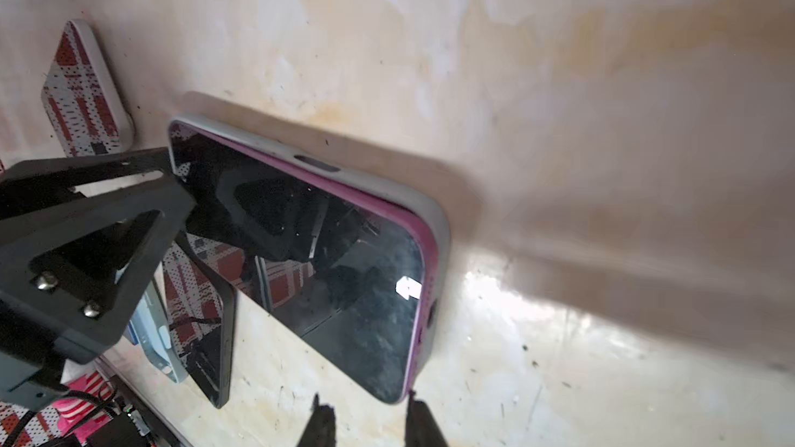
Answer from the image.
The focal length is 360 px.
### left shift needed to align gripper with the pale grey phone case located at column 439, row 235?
no

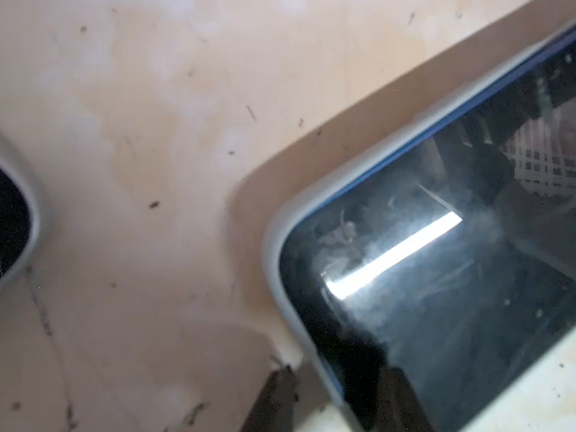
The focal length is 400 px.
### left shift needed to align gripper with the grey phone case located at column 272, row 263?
yes

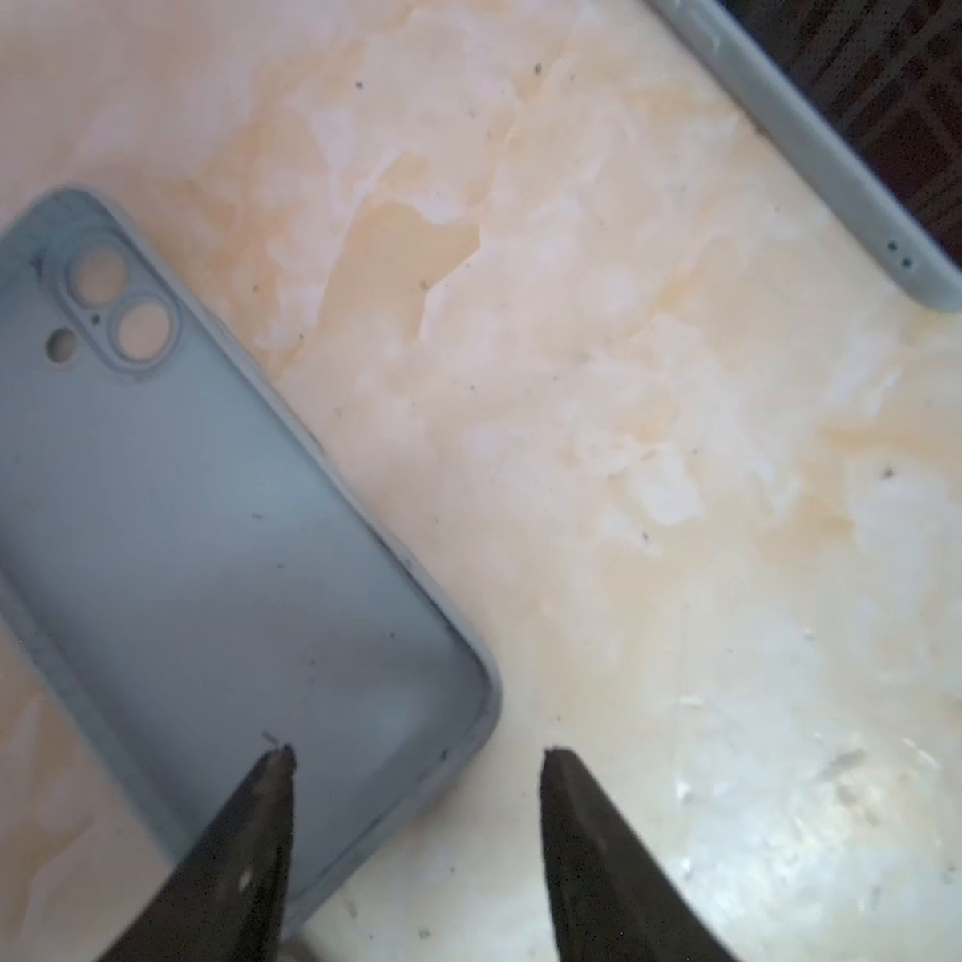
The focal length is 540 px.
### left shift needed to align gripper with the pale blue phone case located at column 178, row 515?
yes

